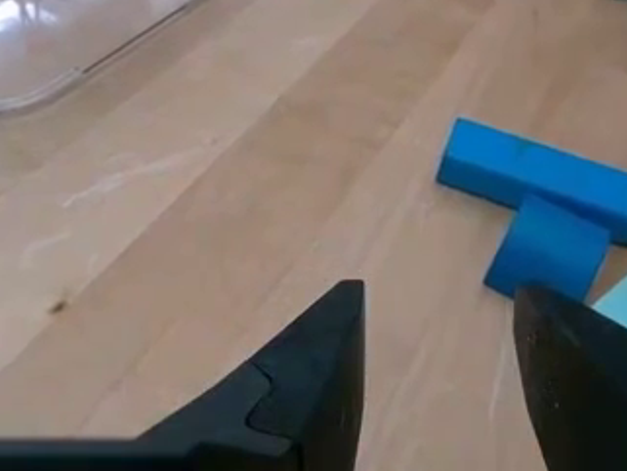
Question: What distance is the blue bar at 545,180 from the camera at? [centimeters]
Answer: 21.6 centimeters, roughly.

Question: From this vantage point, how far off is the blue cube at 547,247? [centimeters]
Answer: 19.2 centimeters.

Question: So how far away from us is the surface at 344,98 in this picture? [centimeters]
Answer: 25.8 centimeters from the camera.

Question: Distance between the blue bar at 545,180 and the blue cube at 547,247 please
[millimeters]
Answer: 34 millimeters or so.

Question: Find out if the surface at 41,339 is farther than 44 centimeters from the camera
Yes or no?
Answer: no

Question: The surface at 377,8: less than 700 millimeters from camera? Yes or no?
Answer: yes

